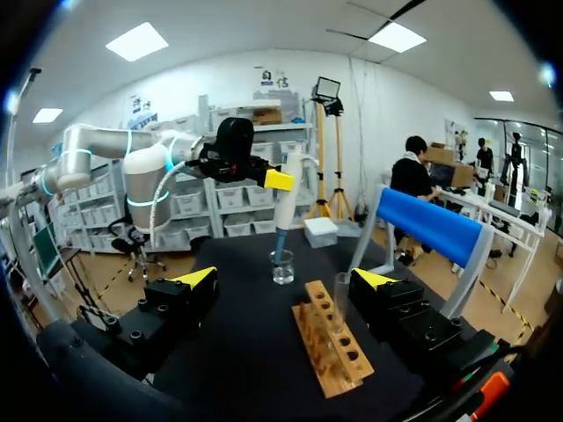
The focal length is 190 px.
distant one of the spot at (274, 104), the spot at (305, 114) ... The spot at (305, 114)
distance from camera to the spot at (303, 116) ... 2.2m
Euclidean the spot at (303, 116)–the spot at (274, 104) ... 0.6m
the spot at (201, 354) depth estimate ... 0.3m
